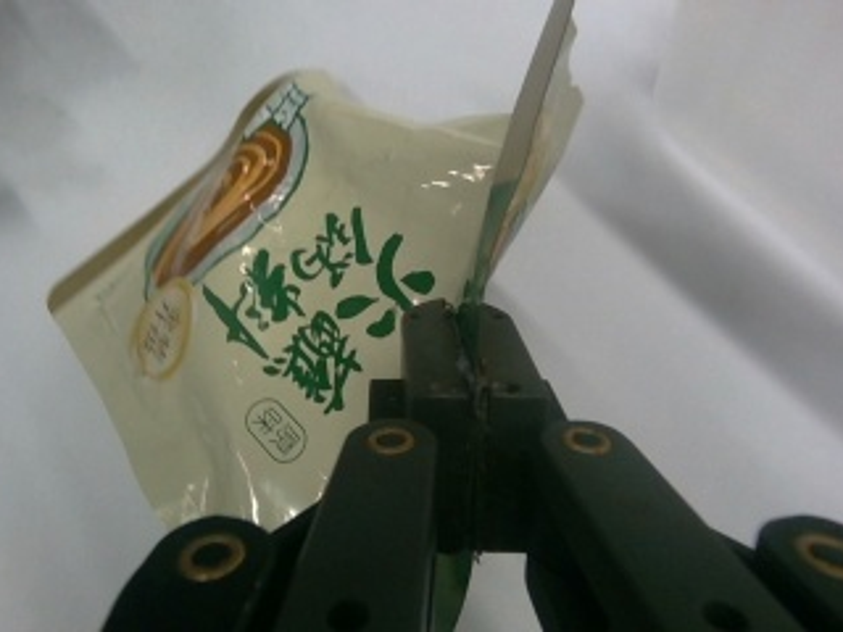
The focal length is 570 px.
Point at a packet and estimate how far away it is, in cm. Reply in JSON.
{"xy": [227, 314], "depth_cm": 17.1}
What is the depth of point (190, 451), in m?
0.163
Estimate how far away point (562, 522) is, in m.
0.064
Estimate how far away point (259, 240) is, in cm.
17.5
